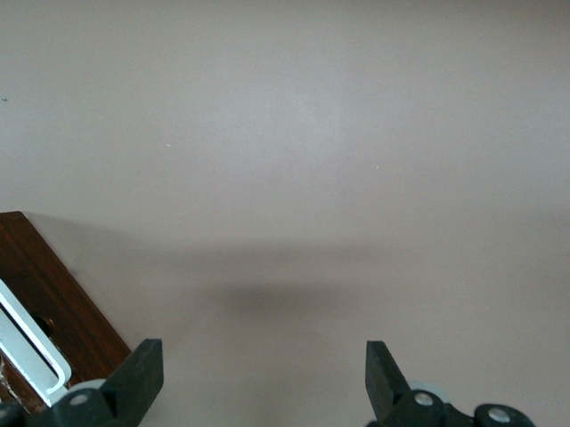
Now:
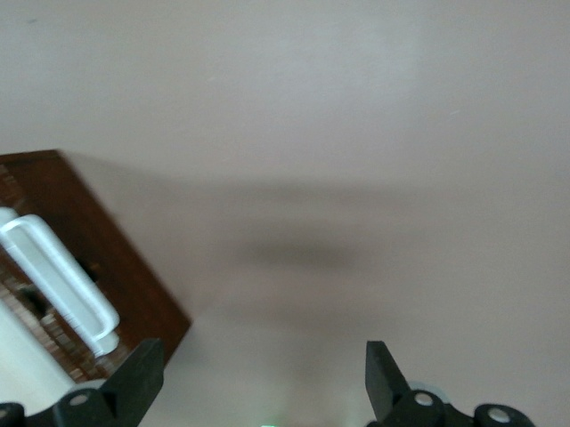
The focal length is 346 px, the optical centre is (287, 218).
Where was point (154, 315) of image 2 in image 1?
[110, 369]
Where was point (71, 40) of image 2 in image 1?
[40, 115]
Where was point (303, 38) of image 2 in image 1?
[245, 111]
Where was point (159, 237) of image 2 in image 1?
[118, 290]
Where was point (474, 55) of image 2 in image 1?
[385, 122]
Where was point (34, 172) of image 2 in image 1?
out of view
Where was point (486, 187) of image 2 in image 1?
[411, 229]
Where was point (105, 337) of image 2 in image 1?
[57, 391]
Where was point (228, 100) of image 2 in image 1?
[182, 163]
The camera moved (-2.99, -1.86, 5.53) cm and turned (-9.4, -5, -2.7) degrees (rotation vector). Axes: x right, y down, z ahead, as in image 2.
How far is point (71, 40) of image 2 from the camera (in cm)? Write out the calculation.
Same point in image 1: (40, 115)
Lens distortion: small
Without the rotation = (40, 115) rotated by (9.4, 5, 2.7) degrees = (75, 46)
Parallax in y = 46 − 40 = 6 px, too small to triangulate
Estimated depth ≈ 46.9 cm
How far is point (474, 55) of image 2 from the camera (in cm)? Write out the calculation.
Same point in image 1: (385, 122)
Lens distortion: small
Without the rotation = (385, 122) rotated by (9.4, 5, 2.7) degrees = (432, 59)
Parallax in x = 432 − 474 = -42 px
Pixels from centre = 432 − 287 = 145 px
Depth = (focal length × move right − pixels from centre × move ahead) ÷ parallax = (346 × (-2.99) − 145 × 5.53) ÷ (-42) = (-1034.54 − 801.85) ÷ (-42) = -1836.39 ÷ (-42) = 43.7 cm
